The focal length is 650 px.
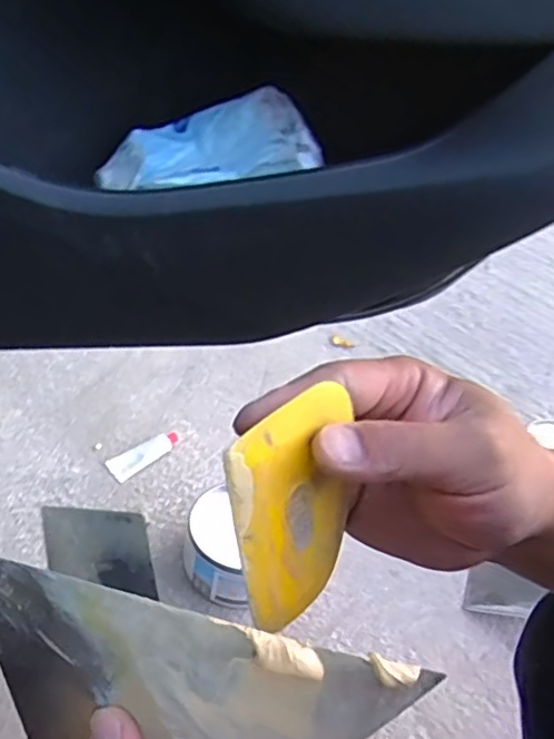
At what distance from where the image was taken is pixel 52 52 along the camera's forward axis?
41.6 centimetres

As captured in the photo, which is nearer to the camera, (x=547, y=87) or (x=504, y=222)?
(x=547, y=87)

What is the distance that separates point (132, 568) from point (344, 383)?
0.528 ft

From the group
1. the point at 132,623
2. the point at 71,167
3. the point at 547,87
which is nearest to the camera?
the point at 132,623

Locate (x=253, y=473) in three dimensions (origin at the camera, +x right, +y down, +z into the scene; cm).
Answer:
(-1.1, 3.8, 22.8)

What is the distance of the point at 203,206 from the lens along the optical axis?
1.440 feet

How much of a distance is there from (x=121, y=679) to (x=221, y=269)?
312 mm

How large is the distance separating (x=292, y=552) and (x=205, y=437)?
838mm

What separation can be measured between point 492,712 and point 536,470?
27.01 inches

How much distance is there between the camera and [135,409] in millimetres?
1113

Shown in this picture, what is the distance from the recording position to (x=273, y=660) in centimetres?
22.7

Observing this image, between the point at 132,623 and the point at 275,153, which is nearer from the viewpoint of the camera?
the point at 132,623

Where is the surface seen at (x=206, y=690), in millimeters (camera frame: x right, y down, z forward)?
(-28, 126, 238)

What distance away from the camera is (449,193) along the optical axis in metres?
0.469

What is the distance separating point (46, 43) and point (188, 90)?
9.9cm

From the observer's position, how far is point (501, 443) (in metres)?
0.261

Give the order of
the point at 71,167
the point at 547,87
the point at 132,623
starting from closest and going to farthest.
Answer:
the point at 132,623
the point at 547,87
the point at 71,167

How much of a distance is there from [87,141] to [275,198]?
14.3 centimetres

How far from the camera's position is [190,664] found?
235 millimetres

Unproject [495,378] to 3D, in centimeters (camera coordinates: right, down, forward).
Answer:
(39.1, 3.3, 134.1)

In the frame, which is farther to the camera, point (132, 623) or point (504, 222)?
point (504, 222)

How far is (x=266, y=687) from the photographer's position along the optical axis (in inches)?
9.38

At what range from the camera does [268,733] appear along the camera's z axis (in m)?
0.245
